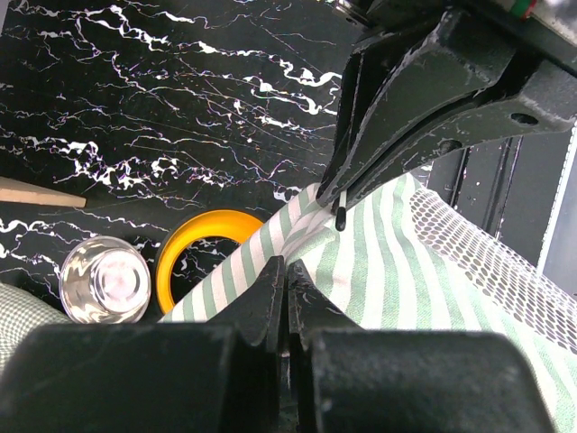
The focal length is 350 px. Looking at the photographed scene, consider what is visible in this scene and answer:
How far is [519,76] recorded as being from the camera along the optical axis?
0.10m

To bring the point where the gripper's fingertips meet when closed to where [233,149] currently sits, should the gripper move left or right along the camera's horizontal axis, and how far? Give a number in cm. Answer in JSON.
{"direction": "left", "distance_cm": 7.9}

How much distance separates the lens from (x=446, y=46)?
8.9 cm

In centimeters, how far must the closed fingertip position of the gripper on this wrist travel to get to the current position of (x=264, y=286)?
4.4

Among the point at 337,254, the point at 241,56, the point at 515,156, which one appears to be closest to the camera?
the point at 337,254

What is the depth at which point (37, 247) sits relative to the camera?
0.55m

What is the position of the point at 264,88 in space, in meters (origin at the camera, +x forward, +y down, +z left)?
(0.509, -0.190, 0.037)

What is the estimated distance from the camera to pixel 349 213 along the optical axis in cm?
20.2

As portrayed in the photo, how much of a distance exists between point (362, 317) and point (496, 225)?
407 mm

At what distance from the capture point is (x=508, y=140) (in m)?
0.47

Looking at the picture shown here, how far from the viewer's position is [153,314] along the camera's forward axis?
51.9 cm

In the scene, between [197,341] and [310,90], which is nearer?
[197,341]

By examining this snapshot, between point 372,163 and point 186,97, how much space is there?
44.1 cm

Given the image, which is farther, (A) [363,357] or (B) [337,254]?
(B) [337,254]

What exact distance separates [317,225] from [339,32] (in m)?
0.42

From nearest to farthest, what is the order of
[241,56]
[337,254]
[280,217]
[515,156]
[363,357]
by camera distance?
[363,357] → [337,254] → [280,217] → [515,156] → [241,56]

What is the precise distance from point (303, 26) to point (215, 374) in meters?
0.56

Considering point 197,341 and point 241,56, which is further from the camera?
point 241,56

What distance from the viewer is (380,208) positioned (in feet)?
0.75

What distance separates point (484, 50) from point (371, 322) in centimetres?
10.2

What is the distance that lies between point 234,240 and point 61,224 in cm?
29.2

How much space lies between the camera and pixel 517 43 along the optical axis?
0.296 ft

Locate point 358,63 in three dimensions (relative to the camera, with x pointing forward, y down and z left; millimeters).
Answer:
(163, -73, -32)

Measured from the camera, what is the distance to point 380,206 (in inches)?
9.10

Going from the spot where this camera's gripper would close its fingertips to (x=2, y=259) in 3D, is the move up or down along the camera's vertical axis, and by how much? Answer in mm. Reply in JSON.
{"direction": "down", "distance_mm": 43}

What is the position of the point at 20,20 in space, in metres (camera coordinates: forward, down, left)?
(0.557, -0.318, 0.430)

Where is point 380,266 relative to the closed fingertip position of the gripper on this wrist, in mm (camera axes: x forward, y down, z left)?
(20, 3, -45)
